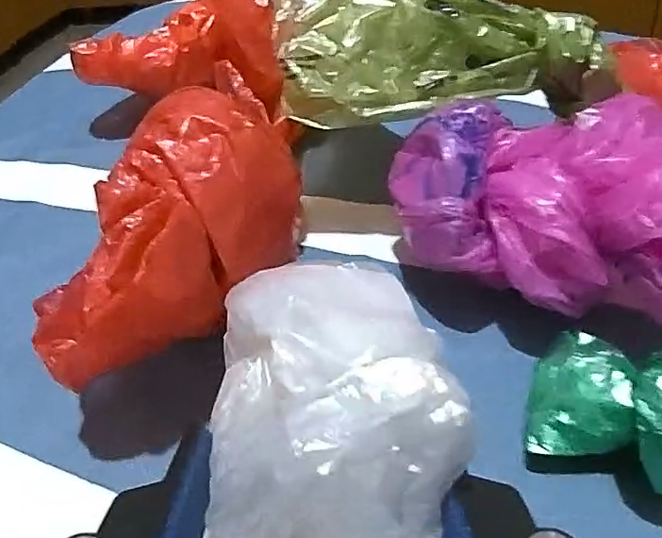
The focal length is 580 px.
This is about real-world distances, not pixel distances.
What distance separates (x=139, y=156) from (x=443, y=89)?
98mm

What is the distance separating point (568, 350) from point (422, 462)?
0.249 ft

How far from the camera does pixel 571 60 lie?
171 mm

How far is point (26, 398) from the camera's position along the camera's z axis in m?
0.157

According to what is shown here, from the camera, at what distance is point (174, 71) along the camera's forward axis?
0.247m

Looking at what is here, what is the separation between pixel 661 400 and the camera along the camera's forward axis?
12.1 cm

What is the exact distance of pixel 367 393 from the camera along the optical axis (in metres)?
0.094

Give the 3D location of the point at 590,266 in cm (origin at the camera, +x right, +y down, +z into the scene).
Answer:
(7.2, -0.1, 14.9)

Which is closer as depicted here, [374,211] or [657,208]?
[657,208]

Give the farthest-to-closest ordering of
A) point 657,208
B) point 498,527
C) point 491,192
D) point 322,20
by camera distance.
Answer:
point 322,20 → point 491,192 → point 657,208 → point 498,527

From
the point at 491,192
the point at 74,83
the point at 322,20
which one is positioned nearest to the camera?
the point at 491,192

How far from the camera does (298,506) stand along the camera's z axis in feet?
0.300

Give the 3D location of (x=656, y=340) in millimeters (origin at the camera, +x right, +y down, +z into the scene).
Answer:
(104, 22, 164)

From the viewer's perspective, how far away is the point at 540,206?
15.5 cm

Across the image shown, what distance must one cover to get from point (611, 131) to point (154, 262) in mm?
127

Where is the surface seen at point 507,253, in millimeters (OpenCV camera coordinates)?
(50, -5, 159)

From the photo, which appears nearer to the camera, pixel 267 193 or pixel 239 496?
pixel 239 496

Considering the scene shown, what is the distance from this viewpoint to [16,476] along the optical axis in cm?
13.8

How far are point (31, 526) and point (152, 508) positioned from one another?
71 mm

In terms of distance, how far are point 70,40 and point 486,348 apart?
198.2 centimetres

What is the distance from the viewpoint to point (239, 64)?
0.779ft

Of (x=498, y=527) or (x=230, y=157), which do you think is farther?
(x=230, y=157)

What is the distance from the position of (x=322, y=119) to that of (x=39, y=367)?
121 mm
